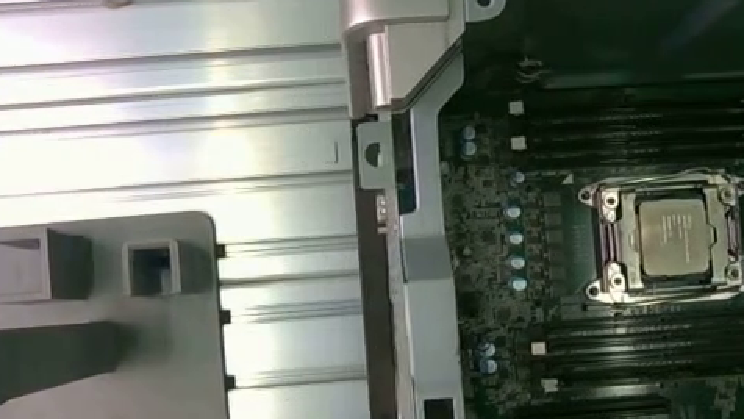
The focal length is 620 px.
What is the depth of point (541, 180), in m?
0.36
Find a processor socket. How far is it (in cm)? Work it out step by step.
Location: (669, 229)
Edges: (598, 243), (740, 232)
Size in the image = sqrt((740 - 598)^2 + (243 - 232)^2) = 142 px
Real size ≈ 8.4 cm
Depth = focal length * real size / size in the image = 620 * 8.4 / 142 = 36.7 cm
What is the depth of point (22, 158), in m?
0.38
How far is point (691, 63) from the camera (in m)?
0.34
